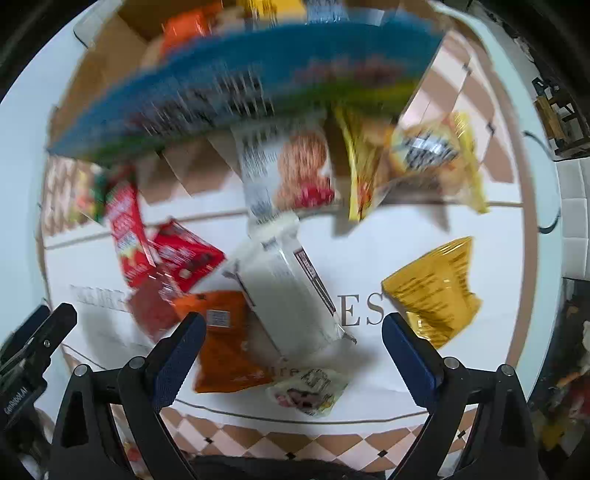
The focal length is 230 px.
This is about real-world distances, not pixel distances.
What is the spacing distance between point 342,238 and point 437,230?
0.082 metres

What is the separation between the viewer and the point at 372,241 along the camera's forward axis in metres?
0.170

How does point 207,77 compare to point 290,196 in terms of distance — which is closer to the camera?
point 207,77

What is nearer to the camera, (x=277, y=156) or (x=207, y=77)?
(x=207, y=77)

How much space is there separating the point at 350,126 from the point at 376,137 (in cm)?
2.0

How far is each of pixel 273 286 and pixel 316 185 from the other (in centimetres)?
8.1

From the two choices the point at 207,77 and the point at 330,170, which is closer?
the point at 207,77

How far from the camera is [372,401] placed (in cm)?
17.3

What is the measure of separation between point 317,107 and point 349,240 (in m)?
0.105

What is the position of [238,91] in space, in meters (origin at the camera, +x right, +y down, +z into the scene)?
(-0.034, -0.098, 0.113)

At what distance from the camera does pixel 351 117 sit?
140 mm

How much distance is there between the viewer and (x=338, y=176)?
0.527ft

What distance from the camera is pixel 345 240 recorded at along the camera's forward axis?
0.174 m

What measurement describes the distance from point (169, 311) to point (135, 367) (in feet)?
0.517

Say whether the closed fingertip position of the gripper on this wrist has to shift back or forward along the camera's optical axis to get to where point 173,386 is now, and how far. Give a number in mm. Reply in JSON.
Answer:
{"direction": "back", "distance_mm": 62}

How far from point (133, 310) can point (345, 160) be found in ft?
0.886

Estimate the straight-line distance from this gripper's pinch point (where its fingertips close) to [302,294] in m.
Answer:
0.041

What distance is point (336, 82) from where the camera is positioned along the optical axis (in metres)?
0.108

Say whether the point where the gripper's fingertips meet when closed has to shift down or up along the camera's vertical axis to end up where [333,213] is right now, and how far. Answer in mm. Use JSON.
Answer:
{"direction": "up", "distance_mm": 65}

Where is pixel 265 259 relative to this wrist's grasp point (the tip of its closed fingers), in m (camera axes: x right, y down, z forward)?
(-0.022, -0.030, 0.043)

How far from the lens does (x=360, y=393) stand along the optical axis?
17.5 cm

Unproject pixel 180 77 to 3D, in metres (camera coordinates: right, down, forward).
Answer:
(-0.061, -0.093, 0.085)

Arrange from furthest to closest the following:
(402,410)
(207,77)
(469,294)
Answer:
(402,410) > (469,294) > (207,77)

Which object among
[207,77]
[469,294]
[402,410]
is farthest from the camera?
[402,410]

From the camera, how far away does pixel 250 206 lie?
0.587 ft

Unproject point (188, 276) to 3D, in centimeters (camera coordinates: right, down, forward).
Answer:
(-9.5, 2.3, 19.1)

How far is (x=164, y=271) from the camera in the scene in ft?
0.644
